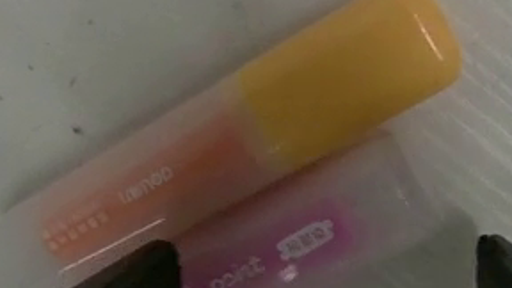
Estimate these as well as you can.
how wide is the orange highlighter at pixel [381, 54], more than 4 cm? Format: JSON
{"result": false}
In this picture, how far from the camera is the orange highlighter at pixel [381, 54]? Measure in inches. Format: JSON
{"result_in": 5.2}
